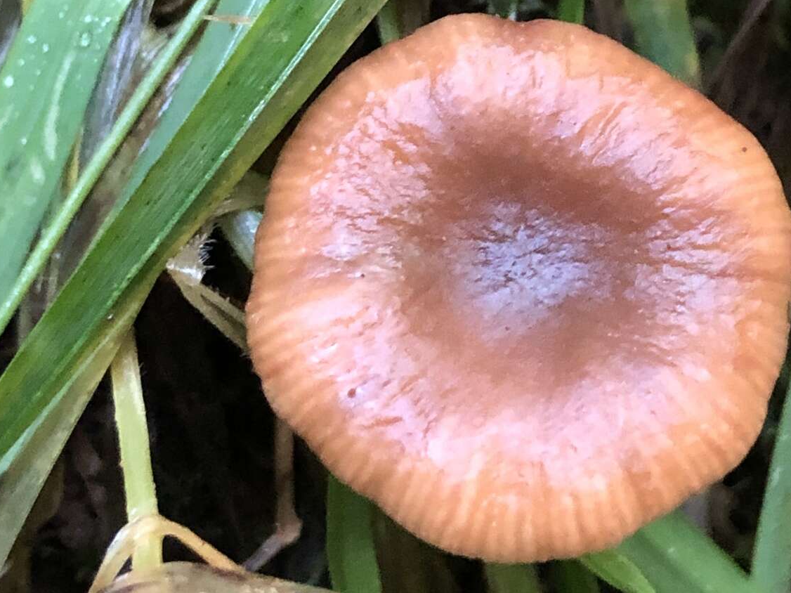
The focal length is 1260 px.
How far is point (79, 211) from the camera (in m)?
0.099
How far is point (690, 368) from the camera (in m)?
0.094
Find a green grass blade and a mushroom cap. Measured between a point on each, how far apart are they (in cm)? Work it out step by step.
Green grass blade: pixel (785, 509), depth: about 10.5 cm
Mushroom cap: pixel (519, 287), depth: about 9.9 cm
Gap in the image plane: about 2.9 cm
Depth gap = 10.5 - 9.9 = 0.6 cm
Distance = sqrt(gap in the image plane^2 + depth gap^2) = sqrt(2.9^2 + 0.6^2) = 3.0 cm
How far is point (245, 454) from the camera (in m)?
0.125
